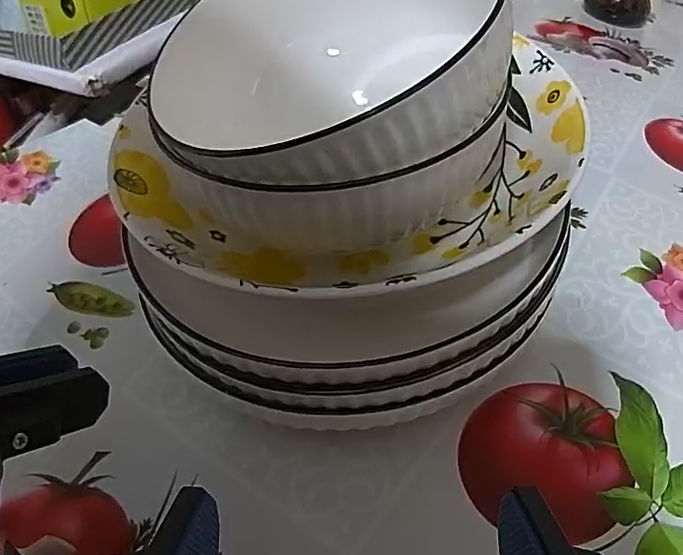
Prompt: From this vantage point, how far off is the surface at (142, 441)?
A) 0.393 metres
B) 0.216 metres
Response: B

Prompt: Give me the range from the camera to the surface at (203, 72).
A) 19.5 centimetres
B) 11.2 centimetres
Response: A

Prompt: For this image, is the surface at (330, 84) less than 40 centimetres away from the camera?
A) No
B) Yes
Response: B

